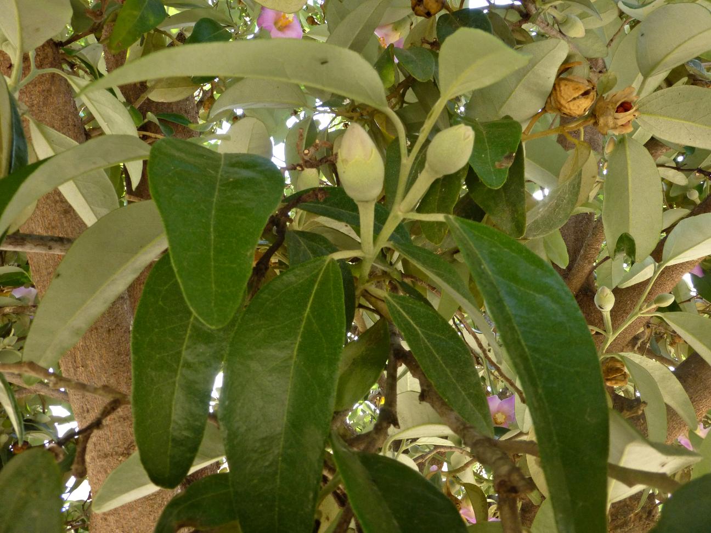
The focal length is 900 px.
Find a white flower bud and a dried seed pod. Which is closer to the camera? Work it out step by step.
White flower bud: at (360, 165), depth ≈ 24.7 cm
Dried seed pod: at (571, 96), depth ≈ 36.5 cm
Depths: 24.7 < 36.5
Closer to the camera: white flower bud
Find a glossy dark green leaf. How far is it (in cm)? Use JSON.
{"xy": [171, 376], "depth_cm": 26.8}
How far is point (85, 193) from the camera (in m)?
0.363
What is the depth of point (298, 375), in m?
0.257
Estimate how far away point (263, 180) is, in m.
0.245
